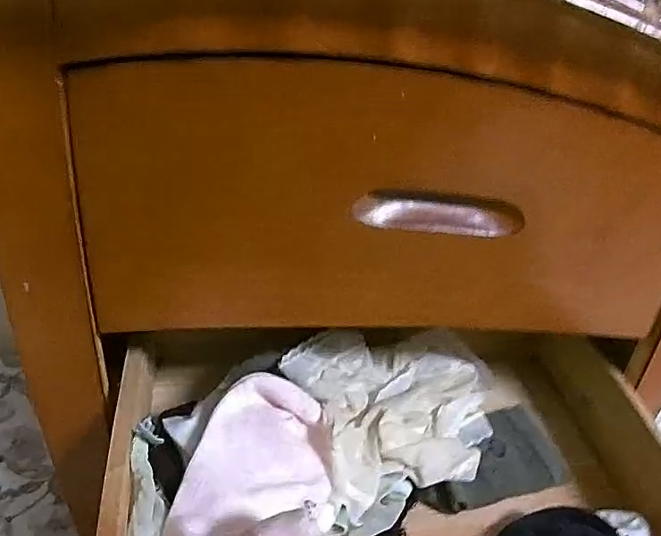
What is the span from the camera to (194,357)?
16.59 inches

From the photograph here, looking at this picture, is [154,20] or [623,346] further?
[623,346]

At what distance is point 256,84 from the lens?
24.3 centimetres

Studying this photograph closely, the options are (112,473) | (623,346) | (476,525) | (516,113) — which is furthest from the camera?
(623,346)

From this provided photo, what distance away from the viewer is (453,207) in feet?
0.967

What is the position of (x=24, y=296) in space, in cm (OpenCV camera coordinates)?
(-15.9, 0.8, 25.8)

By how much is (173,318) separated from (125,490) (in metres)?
0.097

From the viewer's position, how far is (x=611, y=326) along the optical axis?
0.350 meters

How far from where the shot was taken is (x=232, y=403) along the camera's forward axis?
299 mm

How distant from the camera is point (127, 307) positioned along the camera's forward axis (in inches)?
11.12

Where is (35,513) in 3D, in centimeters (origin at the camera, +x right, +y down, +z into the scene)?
(-29.6, 23.5, 44.9)

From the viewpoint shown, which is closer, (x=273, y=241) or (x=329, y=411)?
(x=273, y=241)

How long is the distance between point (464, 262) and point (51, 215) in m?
0.221

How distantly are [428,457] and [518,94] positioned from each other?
21.7 cm

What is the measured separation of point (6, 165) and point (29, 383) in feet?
0.439

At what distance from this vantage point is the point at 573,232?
0.310 m

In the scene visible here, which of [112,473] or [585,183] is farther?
[585,183]

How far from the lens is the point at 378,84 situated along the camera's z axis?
0.253 m

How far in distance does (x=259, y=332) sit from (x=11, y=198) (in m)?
0.235

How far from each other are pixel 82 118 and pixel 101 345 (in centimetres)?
13.5

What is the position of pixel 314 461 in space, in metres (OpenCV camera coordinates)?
(-0.008, 0.107, 0.289)

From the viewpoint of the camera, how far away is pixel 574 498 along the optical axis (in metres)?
0.344

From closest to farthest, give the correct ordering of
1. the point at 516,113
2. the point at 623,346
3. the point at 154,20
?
the point at 154,20, the point at 516,113, the point at 623,346
